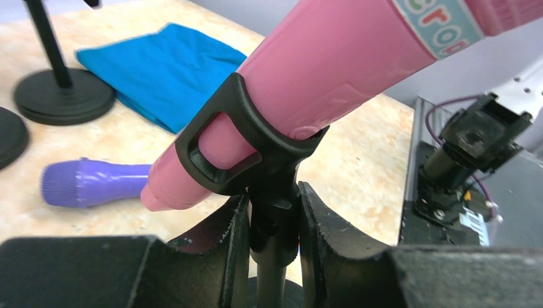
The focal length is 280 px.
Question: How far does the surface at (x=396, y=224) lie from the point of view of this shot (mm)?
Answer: 382 mm.

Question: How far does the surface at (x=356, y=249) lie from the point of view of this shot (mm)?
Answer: 67 mm.

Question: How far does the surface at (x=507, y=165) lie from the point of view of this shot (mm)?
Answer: 575 mm.

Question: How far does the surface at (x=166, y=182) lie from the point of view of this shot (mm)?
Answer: 124 mm.

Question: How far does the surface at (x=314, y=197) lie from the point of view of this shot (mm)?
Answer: 122 mm.

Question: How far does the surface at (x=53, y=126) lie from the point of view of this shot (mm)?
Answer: 339 mm.

